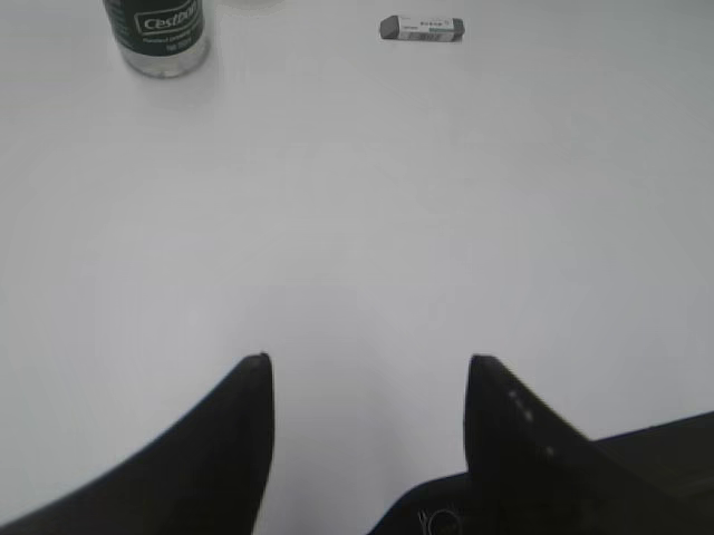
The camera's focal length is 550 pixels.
Am I supposed to move up or down in my camera frame to point at the eraser? up
remaining fingertip advance to the eraser? 14.0 inches
How far across, left or right, is the eraser from the jaws? right: 1.8 inches
